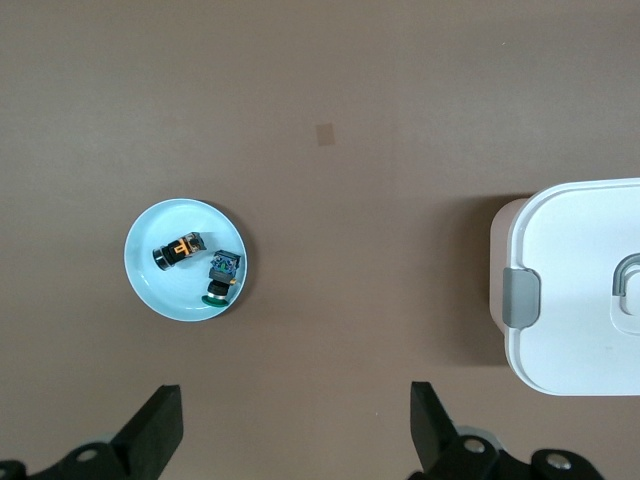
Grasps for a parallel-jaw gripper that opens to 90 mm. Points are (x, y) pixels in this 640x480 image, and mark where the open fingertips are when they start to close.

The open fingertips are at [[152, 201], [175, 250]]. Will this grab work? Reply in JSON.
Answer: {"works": false, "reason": "finger_hits_object"}

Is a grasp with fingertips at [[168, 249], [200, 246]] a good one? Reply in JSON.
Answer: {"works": false, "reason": "too_narrow"}

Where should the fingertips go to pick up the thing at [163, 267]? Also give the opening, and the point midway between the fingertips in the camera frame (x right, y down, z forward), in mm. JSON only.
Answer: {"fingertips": [[176, 233], [192, 263]], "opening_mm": 49, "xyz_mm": [-204, 6, 571]}

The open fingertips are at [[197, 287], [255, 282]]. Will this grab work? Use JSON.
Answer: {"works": true}

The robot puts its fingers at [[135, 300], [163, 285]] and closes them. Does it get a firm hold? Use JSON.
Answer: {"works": true}

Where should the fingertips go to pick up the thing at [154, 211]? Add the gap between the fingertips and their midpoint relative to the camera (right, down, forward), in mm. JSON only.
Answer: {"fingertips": [[201, 287], [218, 319]], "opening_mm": 56, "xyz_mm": [-171, 90, 586]}

